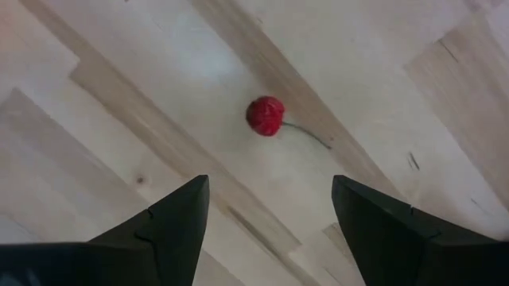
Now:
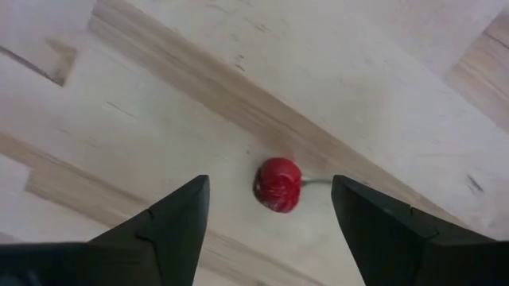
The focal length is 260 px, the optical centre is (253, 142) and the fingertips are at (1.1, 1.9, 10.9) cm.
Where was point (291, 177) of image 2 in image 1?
[276, 108]
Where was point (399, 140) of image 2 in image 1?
[363, 109]
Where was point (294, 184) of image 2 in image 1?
[278, 113]
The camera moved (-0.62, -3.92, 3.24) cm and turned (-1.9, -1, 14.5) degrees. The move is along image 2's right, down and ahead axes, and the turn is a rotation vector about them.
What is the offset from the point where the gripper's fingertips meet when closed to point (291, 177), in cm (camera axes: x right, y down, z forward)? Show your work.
Match in image 1: (276, 108)
Lens distortion: small
Corrected for the turn = (276, 108) rotated by (1.9, 1, -14.5) degrees = (270, 94)
Parallax in y = 94 − 177 = -83 px
Pixels from centre = 94 − 142 = -48 px
Depth = (focal length × move down − pixels from centre × move ahead) ÷ parallax = (260 × (-3.92) − (-48) × 3.24) ÷ (-83) = (-1019.2 − (-155.52)) ÷ (-83) = -863.68 ÷ (-83) = 10.4 cm
Right of the camera = (x − centre x) × depth ÷ focal length = (291 − 253) × 10.4 ÷ 260 = 1.5 cm
Down from the camera = (y − centre y) × depth ÷ focal length = (177 − 142) × 10.4 ÷ 260 = 1.4 cm
From the fingertips = (right, down, depth) − fingertips = (1.5, 1.4, 10.4) − (1.1, 1.9, 10.9) = (0.4, -0.5, -0.5) cm
Would closing now pinch that exact spot? yes
